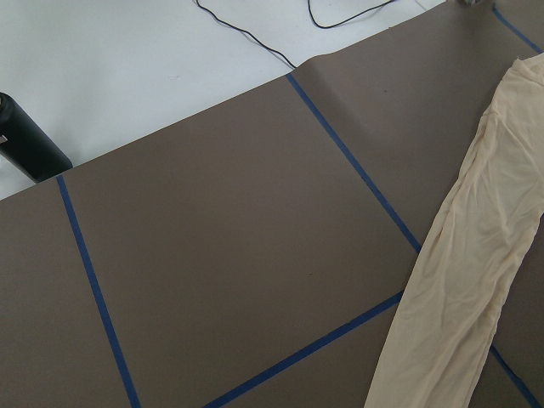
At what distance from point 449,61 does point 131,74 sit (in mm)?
612

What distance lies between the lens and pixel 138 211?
56.8 centimetres

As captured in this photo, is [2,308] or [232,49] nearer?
[2,308]

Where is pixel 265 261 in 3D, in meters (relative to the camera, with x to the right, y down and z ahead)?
(-0.009, 0.073, 0.527)

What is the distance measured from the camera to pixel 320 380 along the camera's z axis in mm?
462

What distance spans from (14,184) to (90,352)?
0.38 m

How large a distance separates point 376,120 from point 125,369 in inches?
19.52

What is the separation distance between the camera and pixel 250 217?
0.56 m

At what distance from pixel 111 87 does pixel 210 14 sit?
281mm

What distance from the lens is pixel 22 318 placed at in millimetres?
508

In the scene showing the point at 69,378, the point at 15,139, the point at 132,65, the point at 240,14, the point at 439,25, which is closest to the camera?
the point at 69,378

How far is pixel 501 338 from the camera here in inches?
18.58

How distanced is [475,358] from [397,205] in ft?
0.69

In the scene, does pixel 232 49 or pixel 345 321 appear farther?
pixel 232 49

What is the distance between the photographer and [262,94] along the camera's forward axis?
2.137ft

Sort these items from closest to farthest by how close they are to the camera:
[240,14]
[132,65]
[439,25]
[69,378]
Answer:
[69,378], [439,25], [132,65], [240,14]

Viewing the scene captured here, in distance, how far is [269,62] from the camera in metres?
0.82

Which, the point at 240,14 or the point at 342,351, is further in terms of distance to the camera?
the point at 240,14

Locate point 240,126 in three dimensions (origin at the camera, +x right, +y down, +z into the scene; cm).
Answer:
(-5.1, -12.7, 62.6)

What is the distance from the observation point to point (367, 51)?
68.3 centimetres

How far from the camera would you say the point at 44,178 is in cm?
66.6

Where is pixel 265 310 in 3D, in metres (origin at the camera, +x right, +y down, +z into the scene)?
(-0.009, 0.132, 0.499)

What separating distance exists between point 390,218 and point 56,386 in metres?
0.47
